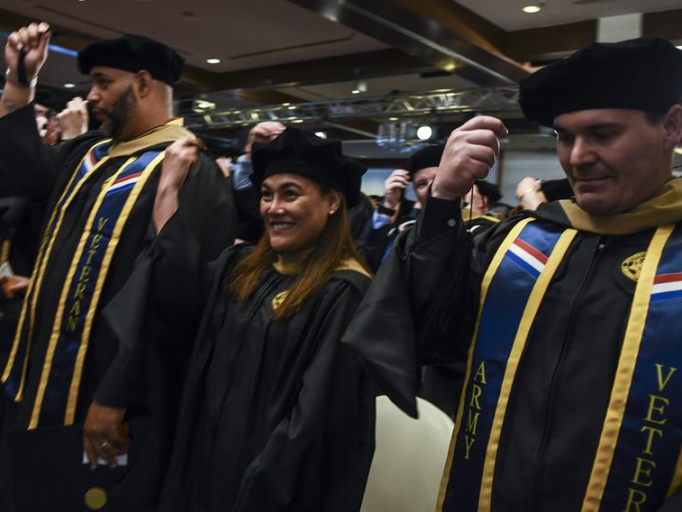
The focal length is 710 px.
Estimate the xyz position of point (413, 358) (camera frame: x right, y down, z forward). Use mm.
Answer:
(163, 228, 1579)

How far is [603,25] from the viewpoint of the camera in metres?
7.80

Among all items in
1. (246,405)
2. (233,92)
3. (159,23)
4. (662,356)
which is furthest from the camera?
(233,92)

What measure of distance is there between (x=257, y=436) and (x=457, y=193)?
104 cm

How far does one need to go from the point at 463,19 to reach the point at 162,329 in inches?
245

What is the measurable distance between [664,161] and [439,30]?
6.22 metres

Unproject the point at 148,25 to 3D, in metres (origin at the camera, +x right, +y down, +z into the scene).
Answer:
(-2.54, -3.03, 9.41)

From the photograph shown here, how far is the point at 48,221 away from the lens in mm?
3233

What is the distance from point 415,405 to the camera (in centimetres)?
152

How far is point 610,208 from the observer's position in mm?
1534

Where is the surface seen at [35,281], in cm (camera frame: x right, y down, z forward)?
(-126, 11, 297)

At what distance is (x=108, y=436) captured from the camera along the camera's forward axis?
2407 millimetres

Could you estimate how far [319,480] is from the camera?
6.58ft

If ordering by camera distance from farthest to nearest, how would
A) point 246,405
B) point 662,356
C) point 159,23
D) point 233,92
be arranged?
point 233,92
point 159,23
point 246,405
point 662,356

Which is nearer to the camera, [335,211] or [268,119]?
[335,211]

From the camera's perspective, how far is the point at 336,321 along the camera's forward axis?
7.10 ft

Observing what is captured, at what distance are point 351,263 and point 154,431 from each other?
0.88 m

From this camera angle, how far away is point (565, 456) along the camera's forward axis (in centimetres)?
145

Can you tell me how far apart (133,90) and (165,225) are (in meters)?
0.85

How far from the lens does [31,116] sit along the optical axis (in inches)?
124

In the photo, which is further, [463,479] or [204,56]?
[204,56]

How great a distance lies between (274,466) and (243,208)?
174 cm

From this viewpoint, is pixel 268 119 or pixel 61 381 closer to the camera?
pixel 61 381
